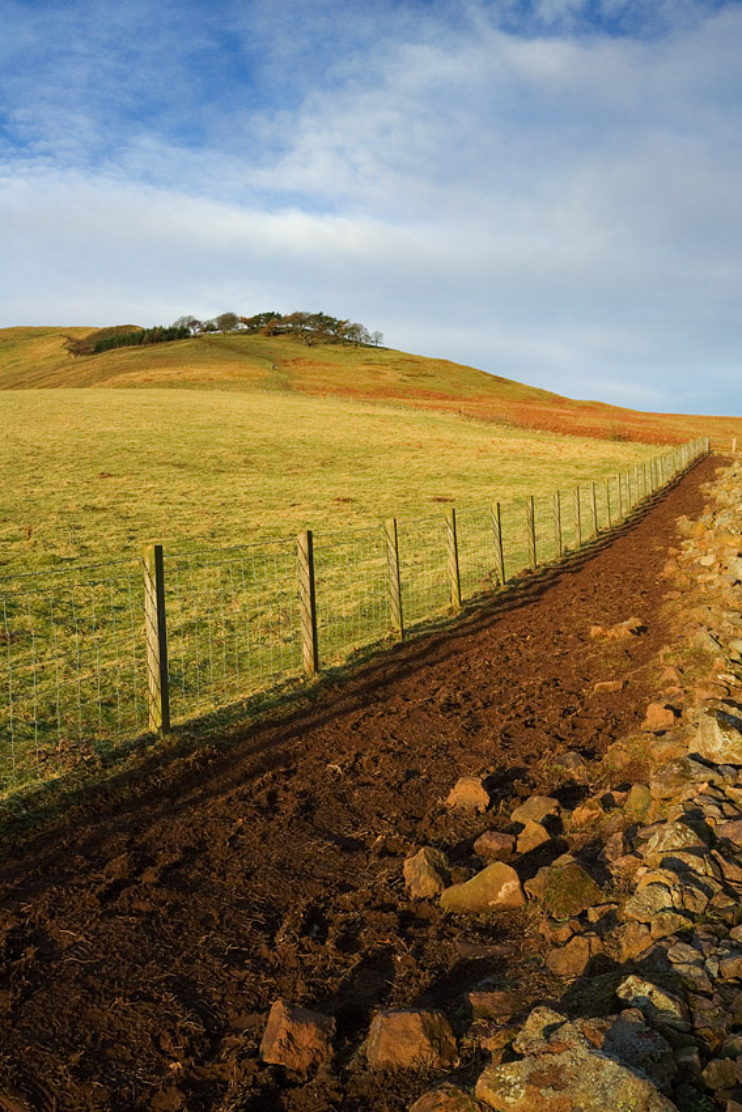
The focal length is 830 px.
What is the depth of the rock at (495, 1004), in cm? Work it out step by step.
Endpoints: (470, 1006), (523, 1004)
Physical size ~ 25.8 cm
Size in pixels = sqrt((523 - 470)**2 + (1006 - 1004)**2) = 53 px
Depth = focal length * physical size / size in pixels = 830 * 25.8 / 53 = 404.0 cm
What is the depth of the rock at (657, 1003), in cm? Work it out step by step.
Endpoints: (616, 988), (690, 1027)
Physical size ~ 35.7 cm
Size in pixels = sqrt((690 - 616)**2 + (1027 - 988)**2) = 84 px
Depth = focal length * physical size / size in pixels = 830 * 35.7 / 84 = 352.8 cm
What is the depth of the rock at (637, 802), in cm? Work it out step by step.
Endpoints: (645, 785), (634, 819)
Physical size ~ 25.7 cm
Size in pixels = sqrt((645 - 634)**2 + (819 - 785)**2) = 36 px
Depth = focal length * physical size / size in pixels = 830 * 25.7 / 36 = 592.5 cm
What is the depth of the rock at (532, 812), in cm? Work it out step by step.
Endpoints: (511, 813), (561, 810)
Physical size ~ 37.4 cm
Size in pixels = sqrt((561 - 511)**2 + (813 - 810)**2) = 50 px
Depth = focal length * physical size / size in pixels = 830 * 37.4 / 50 = 620.8 cm
